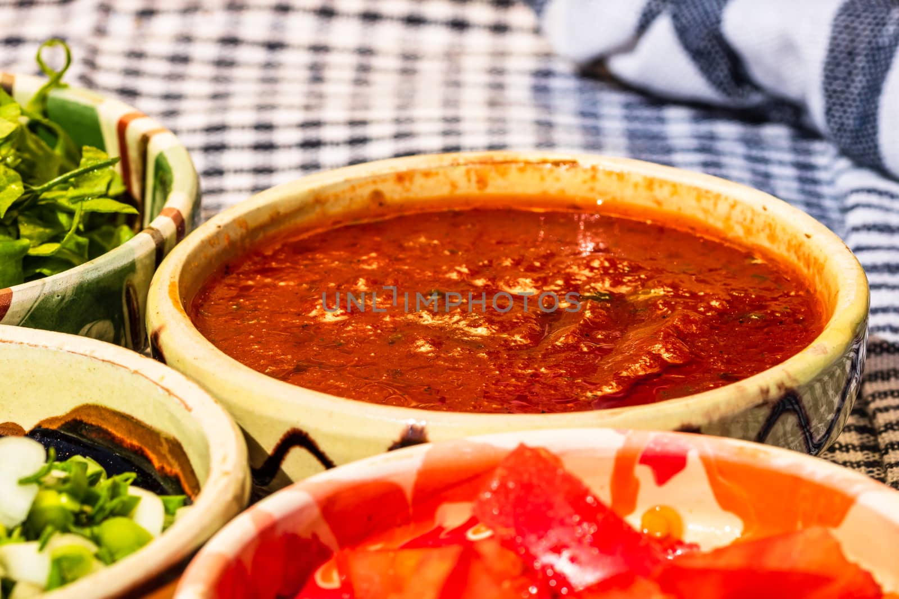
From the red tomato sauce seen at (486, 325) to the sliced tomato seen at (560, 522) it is 79 millimeters.
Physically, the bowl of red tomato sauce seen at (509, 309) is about 166 millimeters in length.
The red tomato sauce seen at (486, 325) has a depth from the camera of 361 millimeters.
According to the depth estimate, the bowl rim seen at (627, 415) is 311 millimeters from the camera.
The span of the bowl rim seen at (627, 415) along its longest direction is 152 millimeters.
